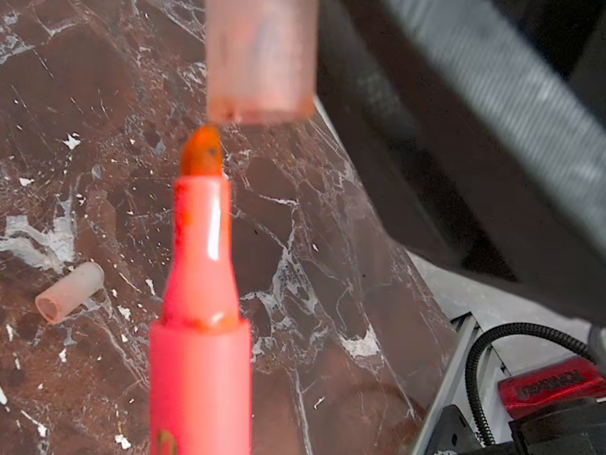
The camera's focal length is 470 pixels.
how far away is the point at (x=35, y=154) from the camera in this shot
The point at (x=35, y=154) lies at roughly 9.9in from the camera.

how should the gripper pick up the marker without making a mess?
Grip it by the barrel and keep clear of the exposed inky tip.

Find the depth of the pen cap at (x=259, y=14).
Relative to the camera, the pen cap at (x=259, y=14) sits at a depth of 2.5in.

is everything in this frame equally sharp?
No, the things nearest the camera, like the piece at the top, look soft and blurry while the stone surface is clearer.

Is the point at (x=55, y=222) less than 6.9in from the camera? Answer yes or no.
no

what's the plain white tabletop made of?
The surface isn't plain white, it's a brown marble-look stone with pale veins.

